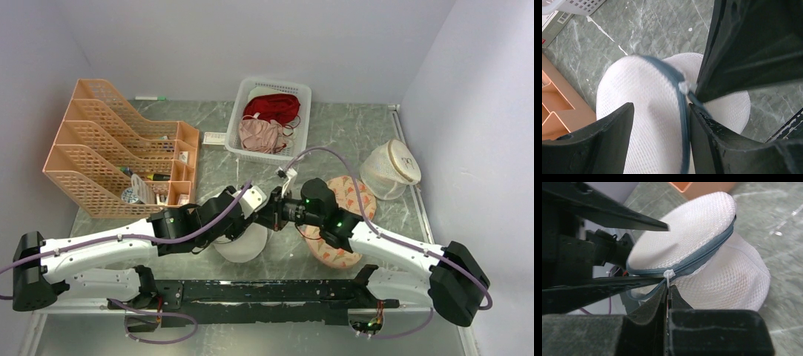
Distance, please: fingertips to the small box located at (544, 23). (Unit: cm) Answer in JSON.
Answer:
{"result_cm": 36.6}
